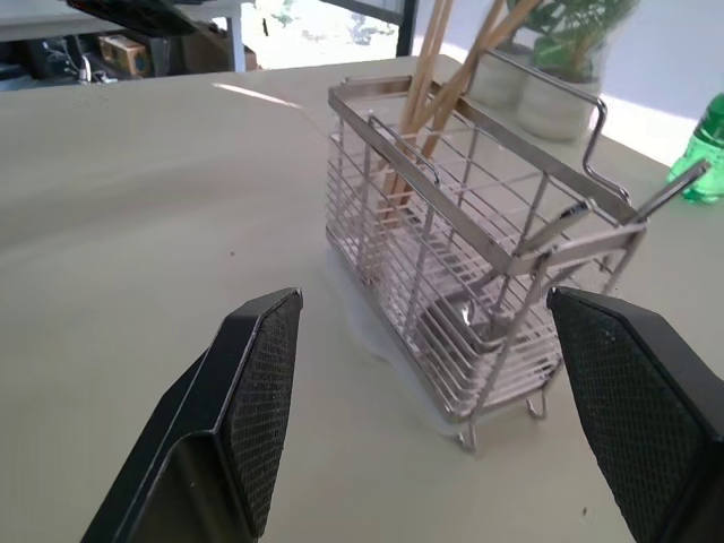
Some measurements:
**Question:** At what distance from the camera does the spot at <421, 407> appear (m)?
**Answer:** 0.284m

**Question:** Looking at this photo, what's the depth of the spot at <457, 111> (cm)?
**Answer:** 30.3cm

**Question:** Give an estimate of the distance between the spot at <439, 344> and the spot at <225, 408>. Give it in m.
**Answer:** 0.212m

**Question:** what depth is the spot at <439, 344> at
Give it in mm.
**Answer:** 261mm

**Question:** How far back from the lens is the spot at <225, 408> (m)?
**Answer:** 0.061m

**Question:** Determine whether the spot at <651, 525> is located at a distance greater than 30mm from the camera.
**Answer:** Yes

